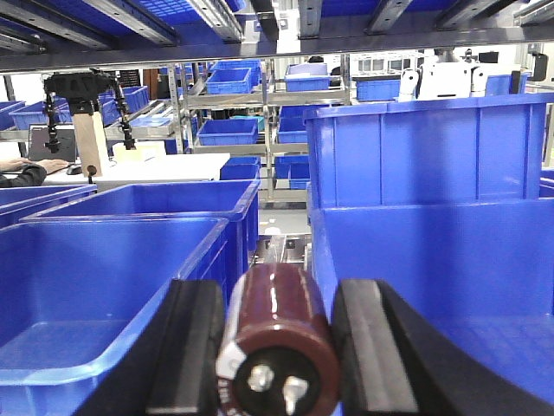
Prompt: Distance of the point @ (279, 303) relative to point (27, 326)?
Response: 0.669 m

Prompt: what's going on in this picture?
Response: a dark reddish-brown shiny object is at the gripper in front of some big blue bins, with metal racks of more blue bins behind them.

Prompt: Tell me how far into the scene the low bin @ (112, 259) sits, measured from the camera.
Response: 0.640 m

Prompt: Distance from camera: which is greater, point (27, 326) or the point @ (279, 303)?
Response: point (27, 326)

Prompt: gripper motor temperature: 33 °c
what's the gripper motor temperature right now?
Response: the gripper motor is at 33 °c.

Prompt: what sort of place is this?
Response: a workshop or warehouse-like space

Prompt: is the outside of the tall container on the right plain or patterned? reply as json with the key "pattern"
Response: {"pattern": "plain"}

Prompt: how far away is point (297, 278) from the taller bin @ (424, 146)
Response: 0.521 m

